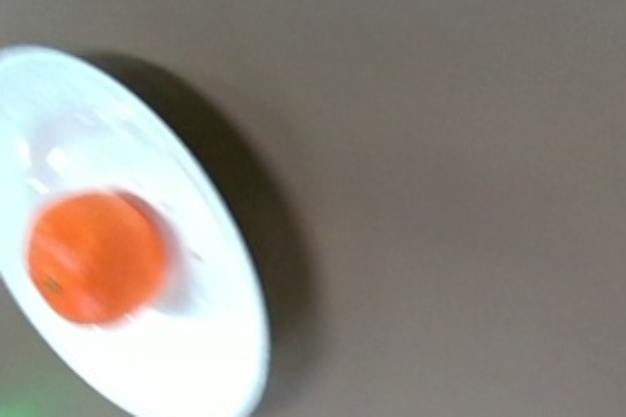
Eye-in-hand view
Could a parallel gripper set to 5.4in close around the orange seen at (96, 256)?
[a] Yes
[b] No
[a] Yes
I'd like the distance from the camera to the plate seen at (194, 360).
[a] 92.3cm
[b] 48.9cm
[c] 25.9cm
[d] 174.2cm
[b] 48.9cm
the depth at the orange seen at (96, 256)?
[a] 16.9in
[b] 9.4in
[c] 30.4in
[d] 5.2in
[a] 16.9in
